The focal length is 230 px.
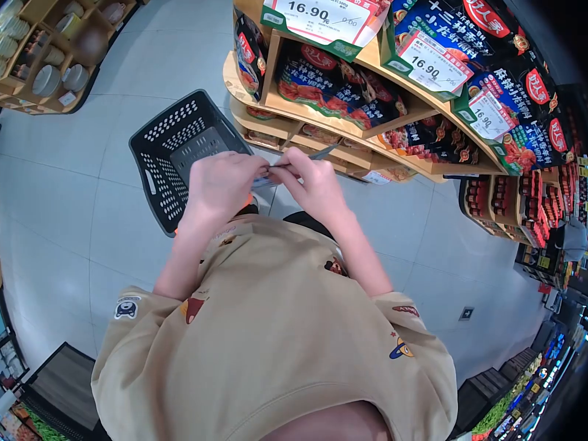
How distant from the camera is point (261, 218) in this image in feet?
1.46

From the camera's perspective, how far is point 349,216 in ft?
1.02

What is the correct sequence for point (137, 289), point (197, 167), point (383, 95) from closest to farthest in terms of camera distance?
point (197, 167) → point (137, 289) → point (383, 95)

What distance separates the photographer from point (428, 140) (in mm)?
606

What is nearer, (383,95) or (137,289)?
(137,289)

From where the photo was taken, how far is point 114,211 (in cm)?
125.3

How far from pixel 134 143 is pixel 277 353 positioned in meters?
0.94

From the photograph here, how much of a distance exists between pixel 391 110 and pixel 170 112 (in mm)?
806

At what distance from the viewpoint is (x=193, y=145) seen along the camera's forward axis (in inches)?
45.42

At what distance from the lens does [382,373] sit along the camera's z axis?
0.564 feet

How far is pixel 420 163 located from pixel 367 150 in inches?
11.60

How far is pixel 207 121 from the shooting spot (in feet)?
3.56

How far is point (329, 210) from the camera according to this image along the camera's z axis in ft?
0.93

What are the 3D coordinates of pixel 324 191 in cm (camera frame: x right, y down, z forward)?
(3.6, -3.4, 26.3)

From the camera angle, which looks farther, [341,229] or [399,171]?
[399,171]

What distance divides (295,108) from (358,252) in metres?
0.53

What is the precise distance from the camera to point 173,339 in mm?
175

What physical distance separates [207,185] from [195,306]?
14.9cm

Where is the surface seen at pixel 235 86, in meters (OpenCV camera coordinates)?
(-0.175, -0.432, 0.616)

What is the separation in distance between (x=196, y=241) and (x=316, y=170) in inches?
6.49

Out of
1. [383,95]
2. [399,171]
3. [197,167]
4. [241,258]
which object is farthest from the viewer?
[399,171]

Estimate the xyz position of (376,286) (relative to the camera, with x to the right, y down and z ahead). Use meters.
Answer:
(0.137, 0.106, 0.341)

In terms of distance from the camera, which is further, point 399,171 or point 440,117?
point 399,171
